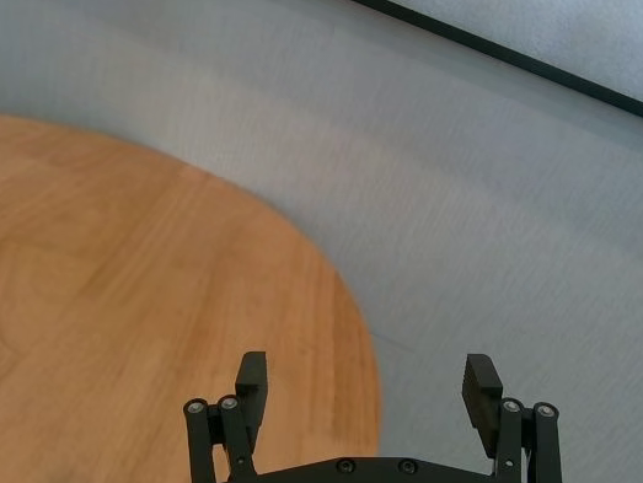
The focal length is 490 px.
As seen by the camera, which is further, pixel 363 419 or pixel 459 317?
pixel 459 317

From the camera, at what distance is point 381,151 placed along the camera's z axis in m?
0.532

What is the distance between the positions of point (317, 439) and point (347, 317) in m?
0.139

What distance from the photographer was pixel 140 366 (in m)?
0.320

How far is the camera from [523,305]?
0.556 meters

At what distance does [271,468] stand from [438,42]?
1.328 feet

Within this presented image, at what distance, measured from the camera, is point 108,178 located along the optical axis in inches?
20.20

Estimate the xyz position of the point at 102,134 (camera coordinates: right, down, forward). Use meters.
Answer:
(-0.268, -0.131, 0.598)

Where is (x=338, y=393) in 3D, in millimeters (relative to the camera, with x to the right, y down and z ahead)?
(13, 111, 354)

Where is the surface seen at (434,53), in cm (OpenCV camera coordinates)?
(11.3, -18.7, 47.6)

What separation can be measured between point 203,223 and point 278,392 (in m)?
0.222

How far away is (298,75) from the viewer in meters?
0.525

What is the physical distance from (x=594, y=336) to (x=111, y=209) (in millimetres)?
539

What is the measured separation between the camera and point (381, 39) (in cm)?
48.6

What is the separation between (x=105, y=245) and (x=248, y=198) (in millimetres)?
197

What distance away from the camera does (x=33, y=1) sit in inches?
22.75

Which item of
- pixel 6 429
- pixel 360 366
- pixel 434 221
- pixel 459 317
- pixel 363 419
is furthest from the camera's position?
pixel 459 317

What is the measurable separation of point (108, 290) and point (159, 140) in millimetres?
288

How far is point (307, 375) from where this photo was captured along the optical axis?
36.1cm

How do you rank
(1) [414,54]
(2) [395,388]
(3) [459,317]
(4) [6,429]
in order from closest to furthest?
(4) [6,429]
(1) [414,54]
(3) [459,317]
(2) [395,388]

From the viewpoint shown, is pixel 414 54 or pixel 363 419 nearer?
pixel 363 419

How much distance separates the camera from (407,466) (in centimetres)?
11.1

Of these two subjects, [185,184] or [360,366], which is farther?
[185,184]
